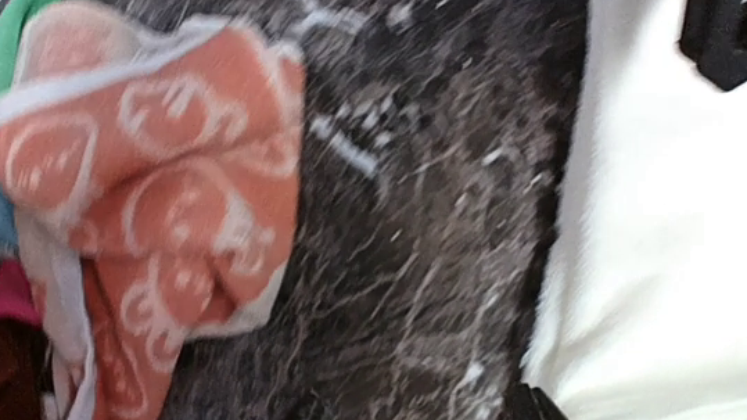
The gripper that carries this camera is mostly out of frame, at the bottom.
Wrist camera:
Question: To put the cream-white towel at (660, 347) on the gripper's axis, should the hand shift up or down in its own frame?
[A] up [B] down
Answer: [B]

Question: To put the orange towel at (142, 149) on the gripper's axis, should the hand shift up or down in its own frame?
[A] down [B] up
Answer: [B]

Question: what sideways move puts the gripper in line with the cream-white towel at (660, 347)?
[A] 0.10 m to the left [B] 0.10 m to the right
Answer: [B]

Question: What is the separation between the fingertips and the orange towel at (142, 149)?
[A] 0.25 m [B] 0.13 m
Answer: [B]

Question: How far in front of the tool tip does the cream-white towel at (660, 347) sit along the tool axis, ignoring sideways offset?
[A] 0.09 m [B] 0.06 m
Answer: [B]

